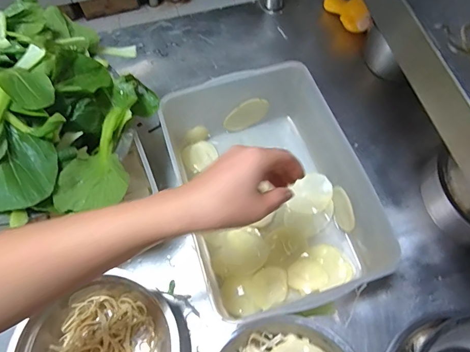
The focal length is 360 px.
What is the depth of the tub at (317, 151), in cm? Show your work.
Opposite edges: (236, 72), (316, 309)
True size ≈ 34.1 cm
Size in the image = √((316 - 236)² + (309 - 72)²) = 250 px
Depth = focal length · true size / size in the image = 360 · 34.1 / 250 = 49.1 cm
